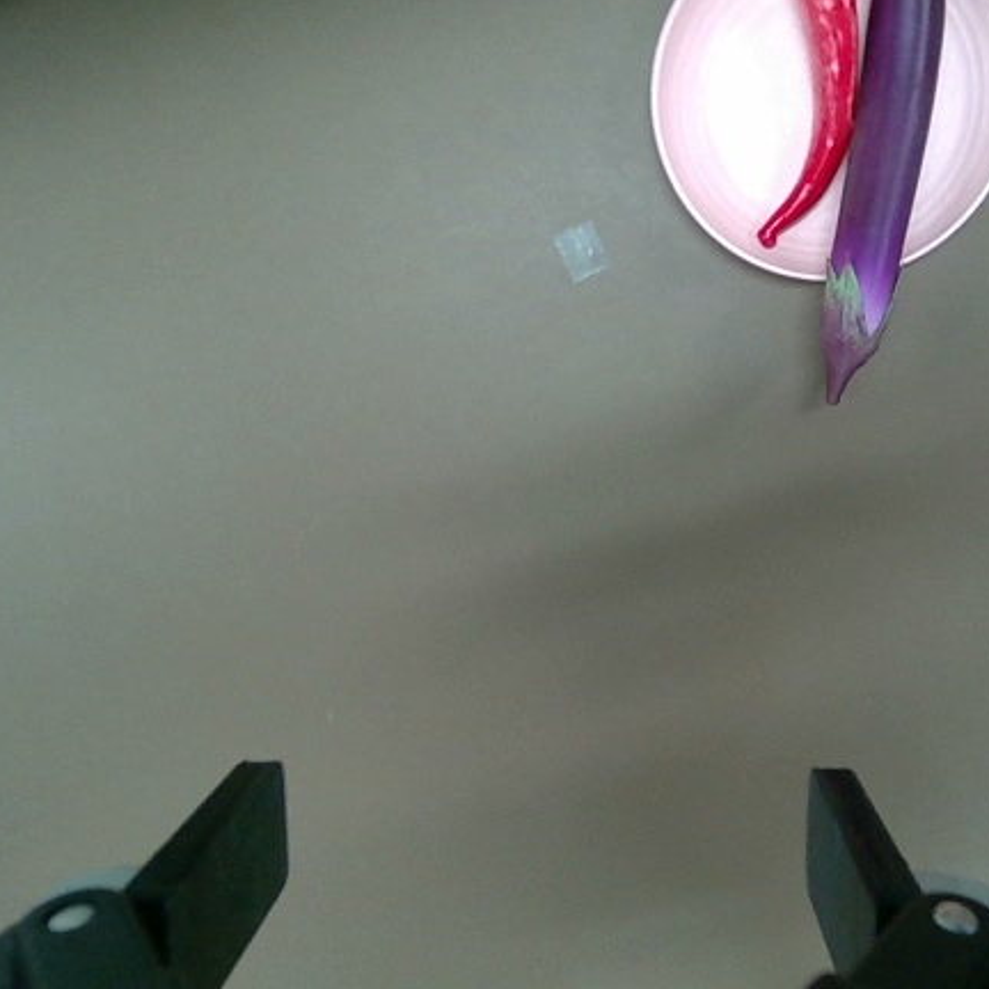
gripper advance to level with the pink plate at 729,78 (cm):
35.3
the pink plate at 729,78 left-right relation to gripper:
right
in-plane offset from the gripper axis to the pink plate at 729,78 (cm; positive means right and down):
7.8, -24.0
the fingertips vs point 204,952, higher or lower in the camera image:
higher
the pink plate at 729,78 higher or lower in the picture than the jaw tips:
higher
